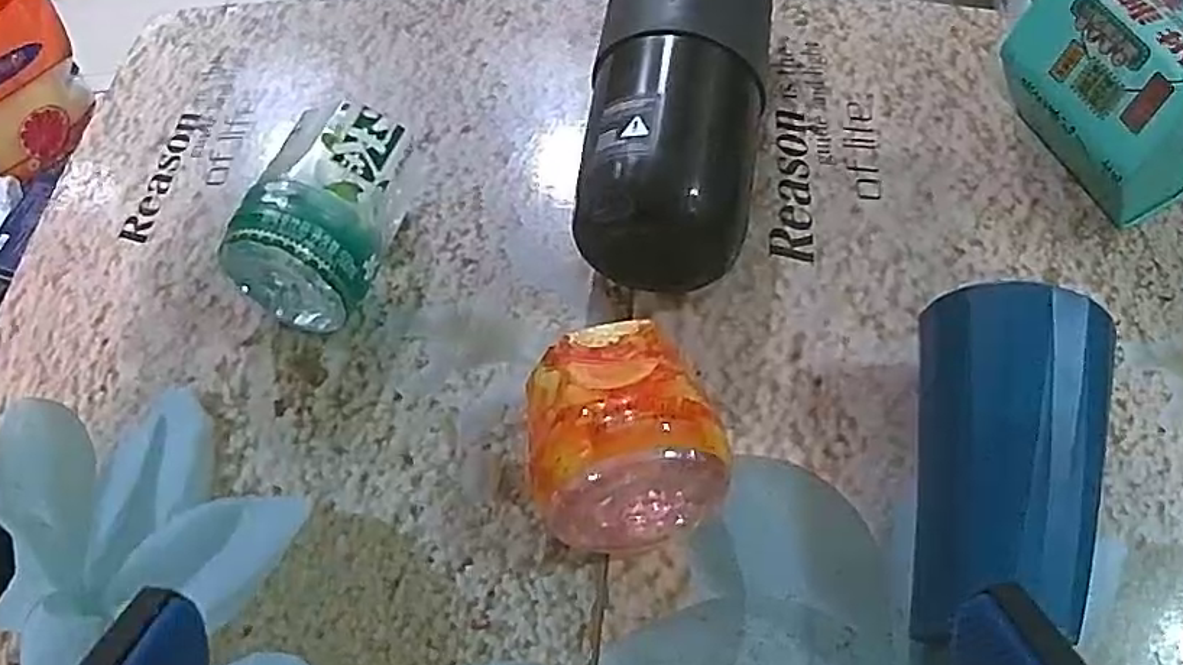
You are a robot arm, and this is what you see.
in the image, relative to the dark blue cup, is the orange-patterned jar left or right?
left
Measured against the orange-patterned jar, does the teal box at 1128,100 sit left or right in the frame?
right
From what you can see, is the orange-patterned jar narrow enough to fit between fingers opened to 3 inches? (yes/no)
yes
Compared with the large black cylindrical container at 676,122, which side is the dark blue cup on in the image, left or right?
right
